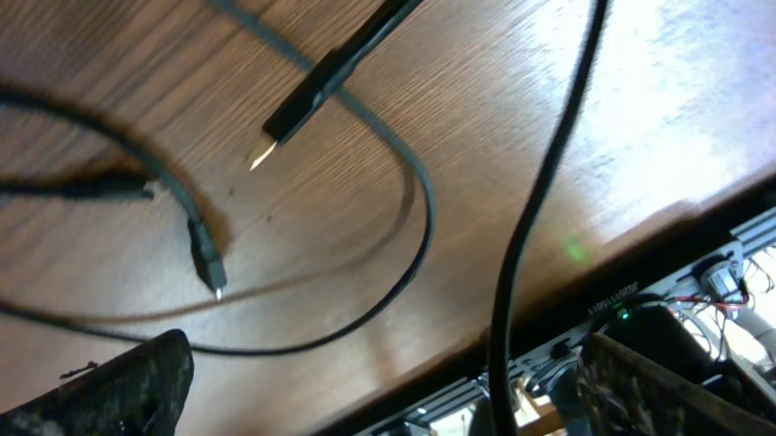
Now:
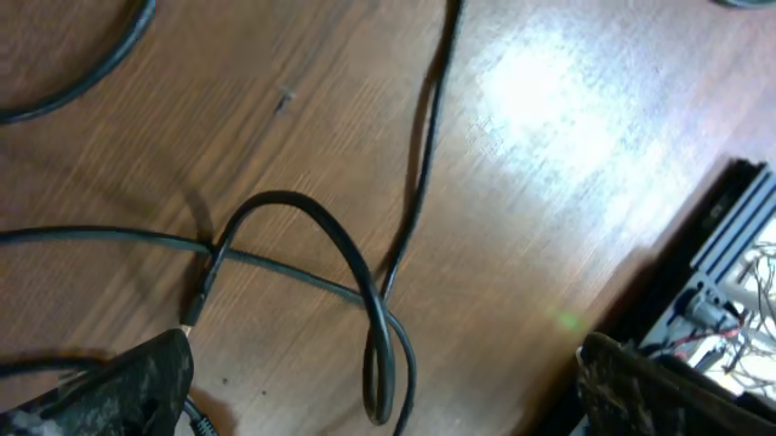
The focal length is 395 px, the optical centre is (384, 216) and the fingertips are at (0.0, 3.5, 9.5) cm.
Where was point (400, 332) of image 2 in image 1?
[430, 200]
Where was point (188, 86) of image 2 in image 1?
out of view
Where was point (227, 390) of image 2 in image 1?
[231, 203]
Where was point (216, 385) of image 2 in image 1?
[221, 195]
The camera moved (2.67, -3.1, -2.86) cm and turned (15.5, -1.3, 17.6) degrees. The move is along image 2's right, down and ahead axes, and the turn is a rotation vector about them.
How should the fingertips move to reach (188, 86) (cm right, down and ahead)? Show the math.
Match in image 1: out of view, so can't triangulate
Estimated depth ≈ 17.9 cm
Right of the camera = (x − centre x) × depth / focal length = (188 − 384) × 17.9 / 395 = -8.9 cm
Down from the camera = (y − centre y) × depth / focal length = (86 − 216) × 17.9 / 395 = -5.9 cm
From the fingertips = (right, down, depth) − fingertips = (-8.9, -5.9, 17.9) − (0.0, 3.5, 9.5) = (-8.9, -9.4, 8.4) cm
If I closed now, would that point be between the fingertips? no
